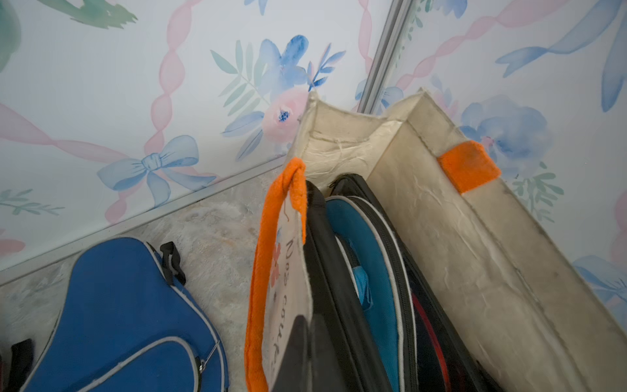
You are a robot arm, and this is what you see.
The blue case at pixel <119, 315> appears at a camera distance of 0.27 meters.
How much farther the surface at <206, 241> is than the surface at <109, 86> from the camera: 0.11 meters.
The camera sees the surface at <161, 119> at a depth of 0.32 meters.
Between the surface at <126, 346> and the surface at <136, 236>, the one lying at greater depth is the surface at <136, 236>.
